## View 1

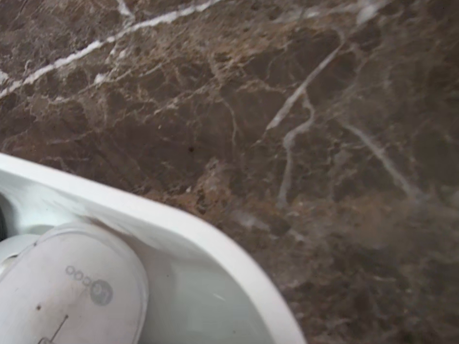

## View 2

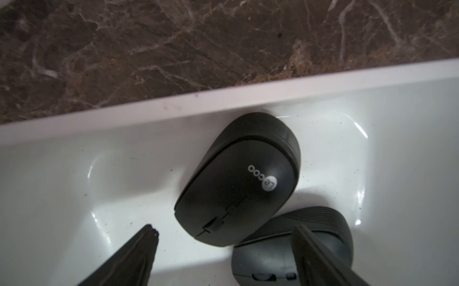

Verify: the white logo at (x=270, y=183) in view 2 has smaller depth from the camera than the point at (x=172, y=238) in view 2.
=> yes
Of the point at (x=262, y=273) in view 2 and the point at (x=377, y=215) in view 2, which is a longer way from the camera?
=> It would be the point at (x=377, y=215) in view 2.
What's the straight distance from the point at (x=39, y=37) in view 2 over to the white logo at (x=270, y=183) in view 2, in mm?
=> Approximately 158 mm.
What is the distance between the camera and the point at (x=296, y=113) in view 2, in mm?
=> 117 mm.
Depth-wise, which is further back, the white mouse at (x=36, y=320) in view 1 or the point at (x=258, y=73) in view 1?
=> It's the point at (x=258, y=73) in view 1.
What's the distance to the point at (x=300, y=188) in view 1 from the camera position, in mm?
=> The point at (x=300, y=188) in view 1 sits about 153 mm away.
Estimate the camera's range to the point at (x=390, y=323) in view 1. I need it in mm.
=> 131 mm or so.
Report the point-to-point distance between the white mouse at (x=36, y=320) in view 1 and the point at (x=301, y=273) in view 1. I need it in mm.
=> 103 mm or so.
